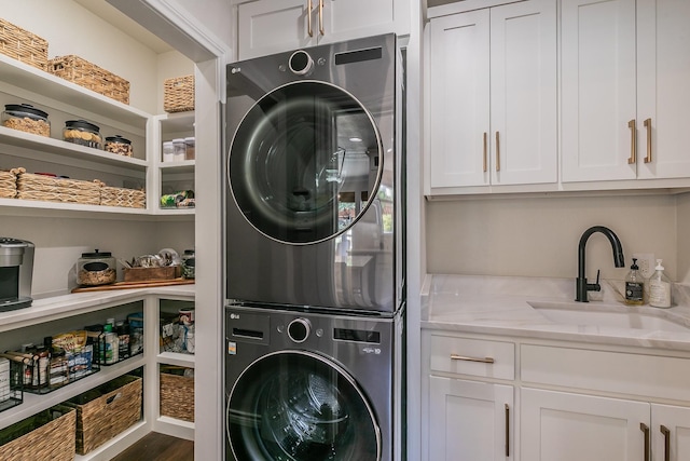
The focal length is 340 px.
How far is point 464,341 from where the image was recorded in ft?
4.36

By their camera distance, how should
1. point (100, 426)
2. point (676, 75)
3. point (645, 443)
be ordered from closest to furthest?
point (645, 443), point (676, 75), point (100, 426)

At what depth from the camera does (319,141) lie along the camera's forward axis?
3.92 ft

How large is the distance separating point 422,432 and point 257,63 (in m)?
1.58

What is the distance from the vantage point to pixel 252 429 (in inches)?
50.0

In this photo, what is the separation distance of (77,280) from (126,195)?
1.91 feet

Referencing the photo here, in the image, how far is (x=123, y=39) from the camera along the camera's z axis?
2.36 metres

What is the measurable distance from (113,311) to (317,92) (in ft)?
6.74

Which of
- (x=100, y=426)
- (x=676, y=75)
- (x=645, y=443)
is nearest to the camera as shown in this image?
(x=645, y=443)

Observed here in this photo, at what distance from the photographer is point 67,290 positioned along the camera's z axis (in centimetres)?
199

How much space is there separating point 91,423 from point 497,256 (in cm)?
239

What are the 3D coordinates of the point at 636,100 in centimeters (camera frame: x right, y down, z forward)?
(126, -56, 146)

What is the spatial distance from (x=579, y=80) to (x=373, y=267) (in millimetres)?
1312

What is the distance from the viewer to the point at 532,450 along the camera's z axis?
1252mm

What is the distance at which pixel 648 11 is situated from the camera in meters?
1.45

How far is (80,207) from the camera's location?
1.80 m

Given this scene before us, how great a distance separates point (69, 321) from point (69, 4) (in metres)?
1.89

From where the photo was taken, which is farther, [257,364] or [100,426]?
[100,426]

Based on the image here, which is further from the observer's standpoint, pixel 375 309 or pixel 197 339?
pixel 197 339

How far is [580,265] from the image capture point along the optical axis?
65.4 inches

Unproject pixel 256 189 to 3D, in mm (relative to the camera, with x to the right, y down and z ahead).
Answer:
(-335, -154, 1274)

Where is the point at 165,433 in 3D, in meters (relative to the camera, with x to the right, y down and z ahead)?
(-1.13, 1.27, 2.13)
